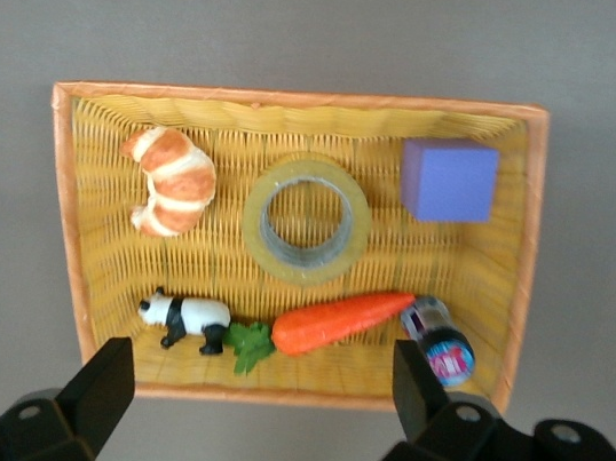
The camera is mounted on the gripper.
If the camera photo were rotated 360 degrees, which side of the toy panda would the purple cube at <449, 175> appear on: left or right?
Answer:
right
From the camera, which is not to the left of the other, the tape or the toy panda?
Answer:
the tape
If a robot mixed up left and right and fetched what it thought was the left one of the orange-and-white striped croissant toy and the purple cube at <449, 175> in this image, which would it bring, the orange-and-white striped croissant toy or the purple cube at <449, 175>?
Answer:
the purple cube
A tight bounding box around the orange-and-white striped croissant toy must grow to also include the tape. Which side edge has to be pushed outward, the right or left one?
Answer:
right
